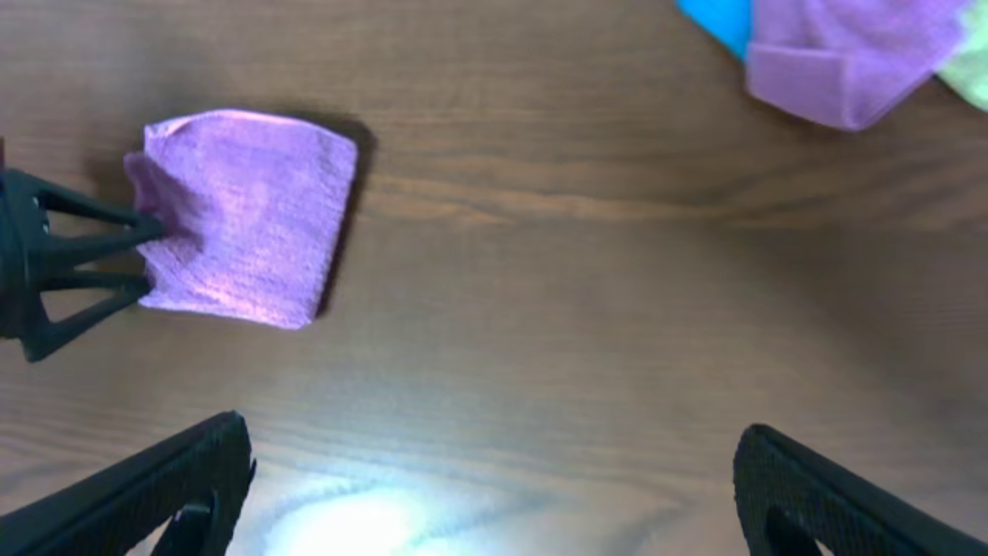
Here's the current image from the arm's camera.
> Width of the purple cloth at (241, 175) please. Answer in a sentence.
In reality, the purple cloth at (241, 175) is 14.5 cm wide.
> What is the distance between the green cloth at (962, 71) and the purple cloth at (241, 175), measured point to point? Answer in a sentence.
In the real scene, the green cloth at (962, 71) and the purple cloth at (241, 175) are separated by 47.6 cm, point to point.
